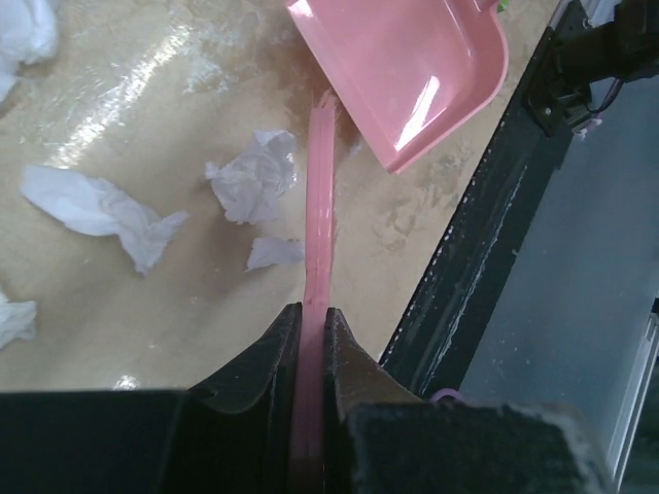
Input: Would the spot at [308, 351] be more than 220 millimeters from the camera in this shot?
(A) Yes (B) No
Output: B
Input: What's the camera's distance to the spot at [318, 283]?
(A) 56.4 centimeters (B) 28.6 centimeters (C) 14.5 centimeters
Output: C
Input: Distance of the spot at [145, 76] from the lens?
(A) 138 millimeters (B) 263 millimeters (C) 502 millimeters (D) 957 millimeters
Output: B
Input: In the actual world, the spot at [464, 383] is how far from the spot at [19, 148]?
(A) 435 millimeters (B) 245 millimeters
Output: A
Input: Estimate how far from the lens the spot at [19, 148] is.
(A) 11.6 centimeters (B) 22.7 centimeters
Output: B
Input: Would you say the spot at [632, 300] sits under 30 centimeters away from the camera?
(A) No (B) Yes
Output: A
